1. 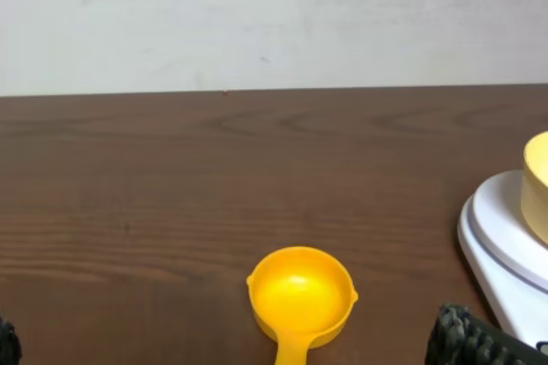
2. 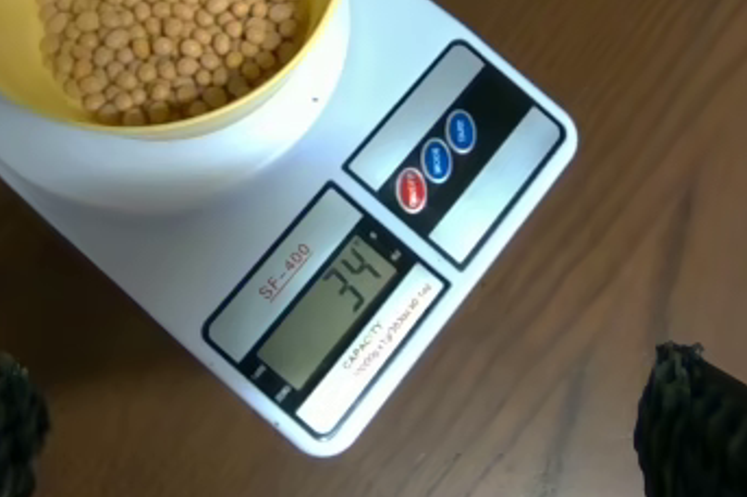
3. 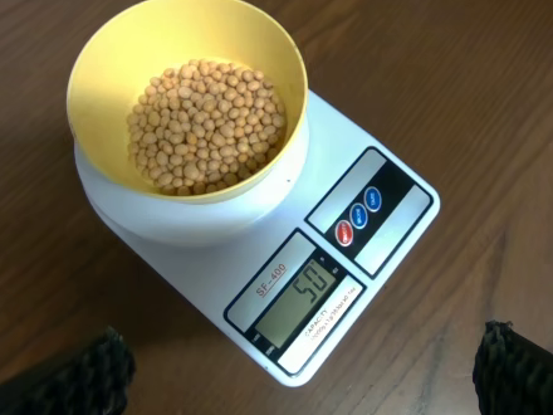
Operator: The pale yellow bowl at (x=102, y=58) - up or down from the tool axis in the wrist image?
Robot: up
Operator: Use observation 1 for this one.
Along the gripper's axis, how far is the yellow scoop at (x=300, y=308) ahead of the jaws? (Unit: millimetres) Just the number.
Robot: 148
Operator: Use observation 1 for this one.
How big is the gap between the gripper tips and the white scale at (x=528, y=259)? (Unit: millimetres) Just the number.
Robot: 260
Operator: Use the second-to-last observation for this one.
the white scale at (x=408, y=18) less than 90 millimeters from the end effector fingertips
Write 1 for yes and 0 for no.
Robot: 0
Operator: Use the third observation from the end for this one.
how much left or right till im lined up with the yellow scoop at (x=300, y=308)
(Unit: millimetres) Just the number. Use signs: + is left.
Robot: -47
